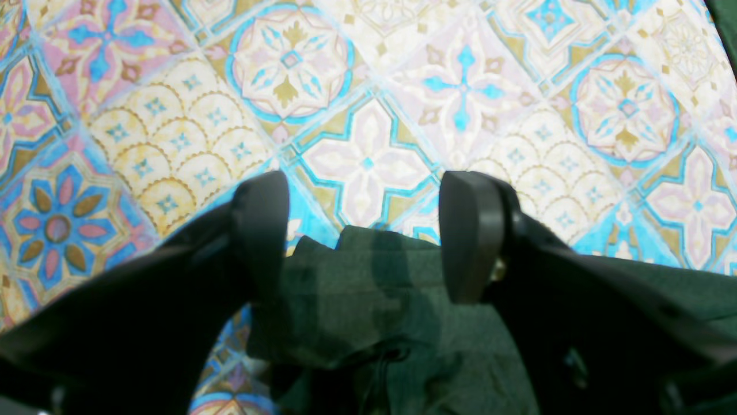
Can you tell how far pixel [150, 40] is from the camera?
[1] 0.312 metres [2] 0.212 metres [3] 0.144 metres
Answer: [2] 0.212 metres
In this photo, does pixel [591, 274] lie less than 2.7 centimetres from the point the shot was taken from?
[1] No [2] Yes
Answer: [1] No
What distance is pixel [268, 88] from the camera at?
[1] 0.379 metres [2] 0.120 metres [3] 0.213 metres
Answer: [3] 0.213 metres
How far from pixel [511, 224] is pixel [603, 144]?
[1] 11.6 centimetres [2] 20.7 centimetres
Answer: [2] 20.7 centimetres
